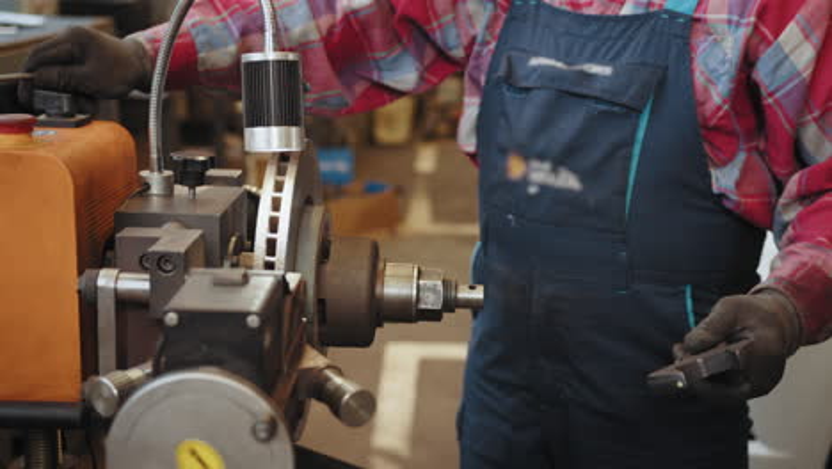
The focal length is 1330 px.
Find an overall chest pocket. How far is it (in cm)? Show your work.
Position in the image: (564, 137)
Opposite edges: (534, 219), (591, 63)
Span in the image = √((591 - 534)² + (219 - 63)²) = 166 px
Physical span ≈ 23.8 cm
Distance = focal length × physical span / span in the image = 1330 × 23.8 / 166 = 190.7 cm
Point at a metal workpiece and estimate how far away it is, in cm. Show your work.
Position in the image: (349, 292)
Opposite edges: (345, 345), (351, 238)
Span in the image = √((351 - 345)² + (345 - 238)²) = 107 px
Physical span ≈ 11.0 cm
Distance = focal length × physical span / span in the image = 1330 × 11.0 / 107 = 136.7 cm
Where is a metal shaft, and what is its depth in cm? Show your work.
Position in the image: (424, 294)
Opposite edges: (379, 292), (484, 297)
Span in the image = √((484 - 379)² + (297 - 292)²) = 105 px
Physical span ≈ 11.0 cm
Distance = focal length × physical span / span in the image = 1330 × 11.0 / 105 = 139.3 cm
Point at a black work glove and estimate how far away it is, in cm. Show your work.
Position in the image: (88, 66)
Opposite edges: (24, 68), (152, 64)
Span in the image = √((152 - 24)² + (68 - 64)²) = 128 px
Physical span ≈ 15.2 cm
Distance = focal length × physical span / span in the image = 1330 × 15.2 / 128 = 157.9 cm
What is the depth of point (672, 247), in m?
1.863
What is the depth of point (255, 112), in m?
1.318
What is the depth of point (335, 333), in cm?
137.5
